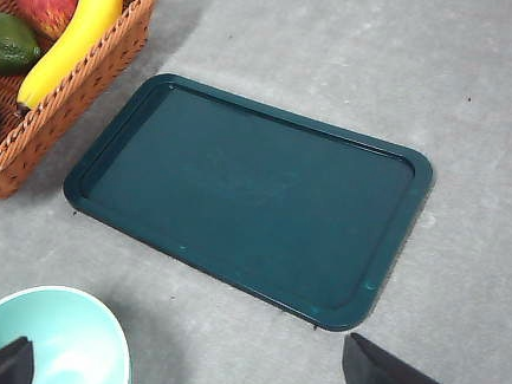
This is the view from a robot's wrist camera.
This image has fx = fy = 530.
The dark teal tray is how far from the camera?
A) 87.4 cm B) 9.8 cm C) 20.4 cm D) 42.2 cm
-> D) 42.2 cm
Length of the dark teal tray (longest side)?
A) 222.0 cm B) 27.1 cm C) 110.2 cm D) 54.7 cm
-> B) 27.1 cm
